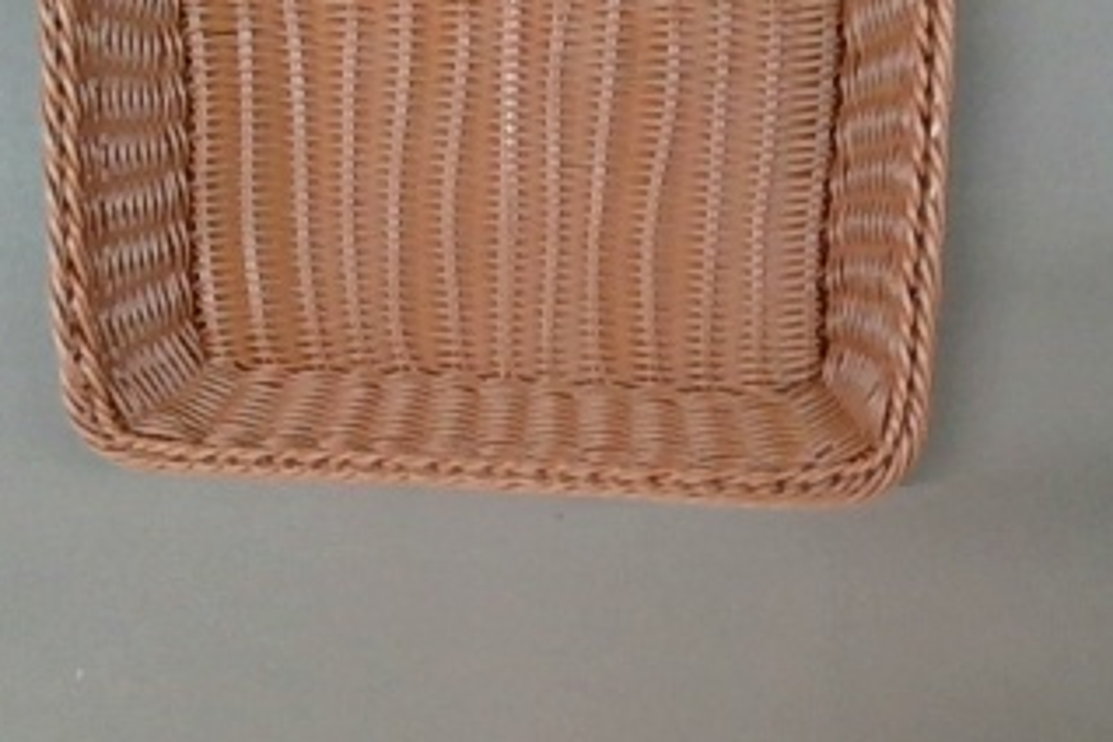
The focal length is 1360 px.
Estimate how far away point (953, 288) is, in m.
0.583
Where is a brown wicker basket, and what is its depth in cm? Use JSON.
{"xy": [495, 166], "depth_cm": 58.1}
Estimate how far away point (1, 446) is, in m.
0.612
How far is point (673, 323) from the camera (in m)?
0.592
